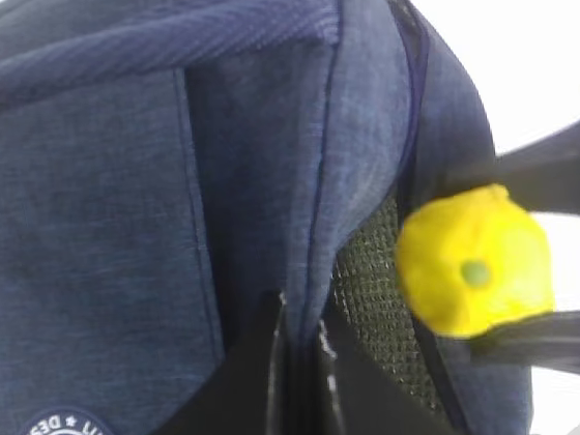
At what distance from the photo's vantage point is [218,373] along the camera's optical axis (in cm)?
8.4

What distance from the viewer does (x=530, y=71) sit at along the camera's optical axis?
40.2 centimetres

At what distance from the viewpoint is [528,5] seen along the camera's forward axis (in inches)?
15.95

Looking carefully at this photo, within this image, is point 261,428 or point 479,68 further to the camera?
point 479,68

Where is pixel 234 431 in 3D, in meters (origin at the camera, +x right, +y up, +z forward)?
(-0.007, -0.028, 0.068)

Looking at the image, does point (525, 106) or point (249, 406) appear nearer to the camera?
point (249, 406)

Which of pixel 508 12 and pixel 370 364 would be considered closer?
pixel 370 364

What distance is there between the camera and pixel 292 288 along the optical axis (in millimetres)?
100

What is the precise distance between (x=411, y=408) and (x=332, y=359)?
0.017 metres

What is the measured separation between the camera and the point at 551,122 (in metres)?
0.416

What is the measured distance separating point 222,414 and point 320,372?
23 millimetres

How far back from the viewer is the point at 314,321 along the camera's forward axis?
0.332 feet

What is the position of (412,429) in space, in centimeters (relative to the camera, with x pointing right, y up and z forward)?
(1.6, -2.8, 6.8)

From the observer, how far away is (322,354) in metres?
0.091

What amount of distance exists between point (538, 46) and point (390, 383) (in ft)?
1.353

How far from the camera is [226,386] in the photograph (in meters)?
0.080

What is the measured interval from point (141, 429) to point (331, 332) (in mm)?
66
